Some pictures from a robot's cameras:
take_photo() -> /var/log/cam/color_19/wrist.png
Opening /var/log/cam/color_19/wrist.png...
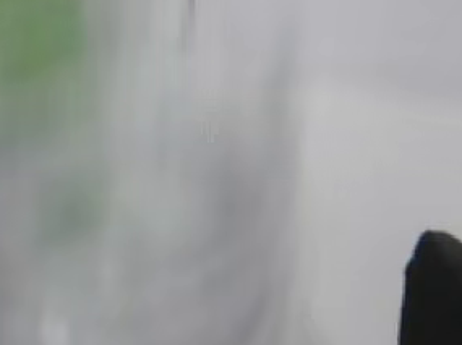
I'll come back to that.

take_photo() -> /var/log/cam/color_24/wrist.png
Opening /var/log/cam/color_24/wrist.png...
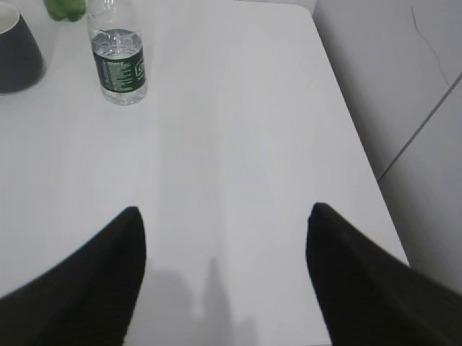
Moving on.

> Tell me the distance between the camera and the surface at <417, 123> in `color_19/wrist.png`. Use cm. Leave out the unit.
35.9
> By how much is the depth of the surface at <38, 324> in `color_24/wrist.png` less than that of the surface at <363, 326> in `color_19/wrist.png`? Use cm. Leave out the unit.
20.8
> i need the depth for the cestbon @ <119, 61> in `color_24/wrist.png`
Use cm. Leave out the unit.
41.6
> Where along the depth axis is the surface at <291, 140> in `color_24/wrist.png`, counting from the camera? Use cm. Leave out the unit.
46.1
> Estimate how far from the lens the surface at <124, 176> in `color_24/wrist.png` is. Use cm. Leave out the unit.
40.0
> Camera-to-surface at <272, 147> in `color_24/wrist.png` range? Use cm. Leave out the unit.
45.0
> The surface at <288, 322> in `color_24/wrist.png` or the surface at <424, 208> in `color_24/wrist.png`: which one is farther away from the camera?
surface at <424, 208> in `color_24/wrist.png`
